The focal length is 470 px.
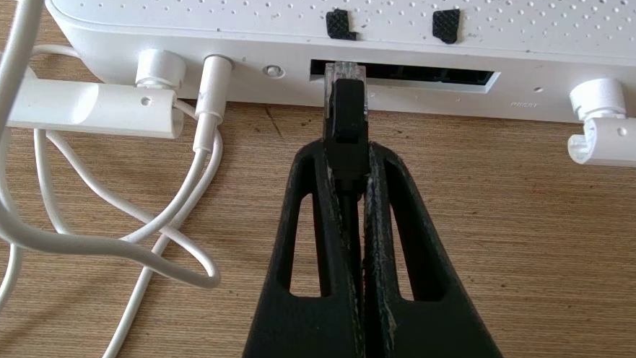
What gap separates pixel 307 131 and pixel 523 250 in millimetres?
81

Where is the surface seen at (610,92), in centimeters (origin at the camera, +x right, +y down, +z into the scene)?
(8.9, -2.6, 14.3)

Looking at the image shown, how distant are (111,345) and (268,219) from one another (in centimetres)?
5.9

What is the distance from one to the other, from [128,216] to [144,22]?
0.200 feet

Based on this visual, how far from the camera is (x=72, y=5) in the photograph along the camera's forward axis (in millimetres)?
135

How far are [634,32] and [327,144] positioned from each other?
10.1 cm

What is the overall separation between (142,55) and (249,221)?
6.1 centimetres

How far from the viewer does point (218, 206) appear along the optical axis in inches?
5.99

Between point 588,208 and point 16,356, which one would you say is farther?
point 588,208

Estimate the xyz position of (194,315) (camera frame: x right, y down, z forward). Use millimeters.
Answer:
(-37, 41, 140)

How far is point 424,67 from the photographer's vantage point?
5.93 inches

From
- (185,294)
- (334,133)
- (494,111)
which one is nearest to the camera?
(334,133)

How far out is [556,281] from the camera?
0.148 m

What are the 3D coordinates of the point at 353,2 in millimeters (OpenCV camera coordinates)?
(10, -53, 140)

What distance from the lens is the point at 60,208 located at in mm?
148

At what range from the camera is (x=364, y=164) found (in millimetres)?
118

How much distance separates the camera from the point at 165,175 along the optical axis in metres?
0.155

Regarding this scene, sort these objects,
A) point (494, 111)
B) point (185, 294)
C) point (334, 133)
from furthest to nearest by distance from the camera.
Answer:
1. point (494, 111)
2. point (185, 294)
3. point (334, 133)

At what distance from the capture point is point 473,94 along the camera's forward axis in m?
0.154

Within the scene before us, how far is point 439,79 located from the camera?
5.94 inches

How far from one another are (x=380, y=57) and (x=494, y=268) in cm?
7.5

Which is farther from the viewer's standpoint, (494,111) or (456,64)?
(494,111)

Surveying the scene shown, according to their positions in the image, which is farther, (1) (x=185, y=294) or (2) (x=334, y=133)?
(1) (x=185, y=294)
